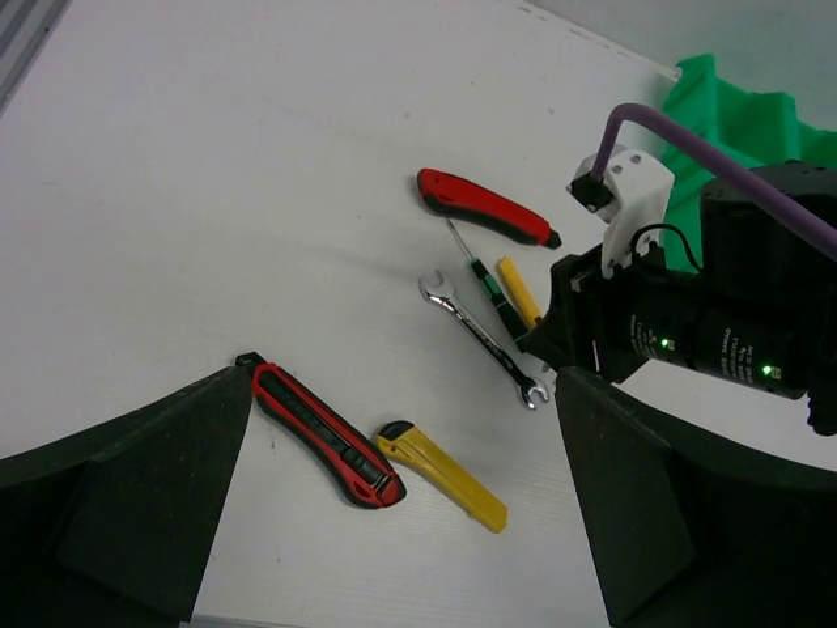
**Question:** Is the red-and-black utility knife at (x=370, y=483) still farther away than 9 cm along the line the tool tip is pointing? Return JSON.
**Answer:** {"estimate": false}

**Question:** Is the gap between the fingertips and the yellow knife at (x=402, y=441) smaller than 44 cm? Return JSON.
**Answer:** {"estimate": true}

**Question:** In this wrist-cam shot, is the red-and-black utility knife at (x=370, y=483) on the left or the right side of the fingers? Return JSON.
**Answer:** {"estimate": "left"}

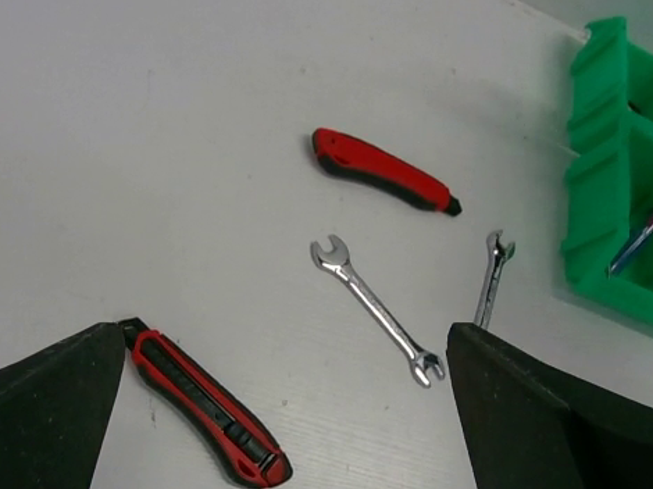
**Question:** Is the red-and-black utility knife at (x=253, y=460) still farther away than 9 cm along the line the tool tip is pointing? Return JSON.
**Answer:** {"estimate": false}

**Question:** In this wrist-cam shot, is the red-and-black utility knife at (x=253, y=460) on the left or the right side of the fingers? Return JSON.
**Answer:** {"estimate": "left"}

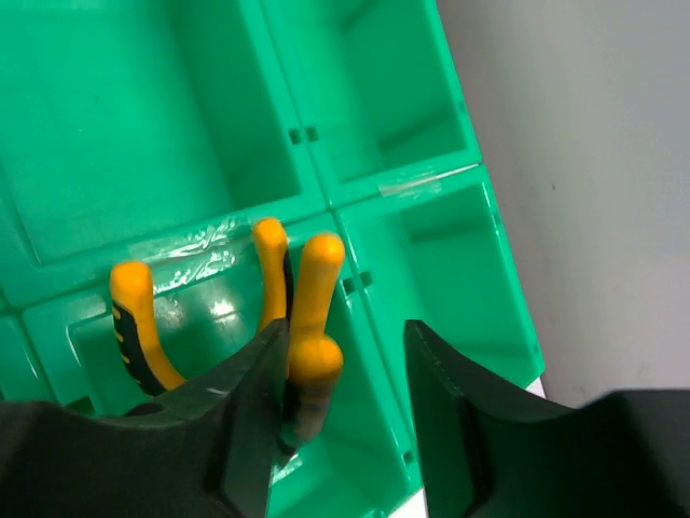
**Question:** Is the green tray at (x=368, y=65) still farther away than 10 cm along the line the tool tip is pointing? Return JSON.
**Answer:** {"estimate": true}

**Question:** In this wrist-cam shot, is the green tray at (x=368, y=65) on the left or the right side of the fingers? Return JSON.
**Answer:** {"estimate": "right"}

